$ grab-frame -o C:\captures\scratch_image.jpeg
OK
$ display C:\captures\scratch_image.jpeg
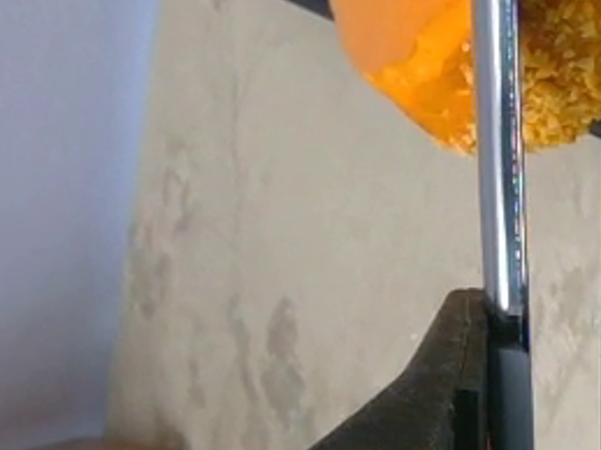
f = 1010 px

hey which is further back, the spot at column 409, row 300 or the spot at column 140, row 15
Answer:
spot at column 140, row 15
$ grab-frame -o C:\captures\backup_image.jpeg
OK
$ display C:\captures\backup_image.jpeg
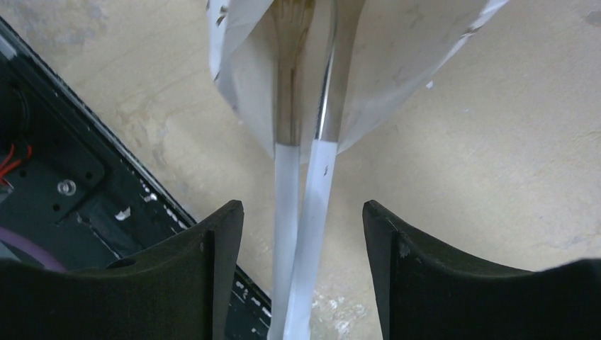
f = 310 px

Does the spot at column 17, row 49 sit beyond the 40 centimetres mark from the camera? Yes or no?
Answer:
no
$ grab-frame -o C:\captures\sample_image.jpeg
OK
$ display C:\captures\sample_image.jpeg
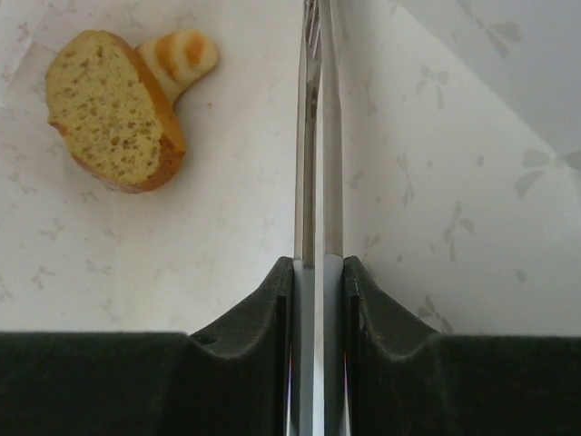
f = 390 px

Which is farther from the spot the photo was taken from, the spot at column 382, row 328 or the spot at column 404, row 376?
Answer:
spot at column 382, row 328
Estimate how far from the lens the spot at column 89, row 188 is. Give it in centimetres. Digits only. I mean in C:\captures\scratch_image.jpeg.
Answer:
64.8
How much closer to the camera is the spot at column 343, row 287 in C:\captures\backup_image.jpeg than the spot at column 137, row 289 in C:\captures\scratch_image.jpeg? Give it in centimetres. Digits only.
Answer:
36.7
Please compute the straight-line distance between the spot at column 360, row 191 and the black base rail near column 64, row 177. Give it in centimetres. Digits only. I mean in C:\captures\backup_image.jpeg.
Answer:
25.5
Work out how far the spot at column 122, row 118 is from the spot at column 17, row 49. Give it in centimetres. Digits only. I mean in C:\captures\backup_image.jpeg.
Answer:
10.7
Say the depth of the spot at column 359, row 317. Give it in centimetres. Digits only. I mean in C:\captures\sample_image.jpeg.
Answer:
8.8
